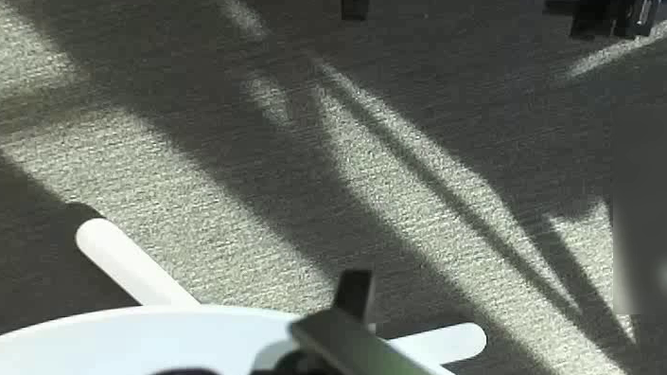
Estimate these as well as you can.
measured depth of the surface at x=199, y=170: 5 ft
the surface at x=580, y=201 z distance from camera: 5 ft
measured depth of the surface at x=277, y=135: 5 ft
the surface at x=134, y=182 distance to camera: 5 ft
the surface at x=96, y=9 depth from viewpoint: 4 ft
depth reading for the surface at x=323, y=251: 5 ft
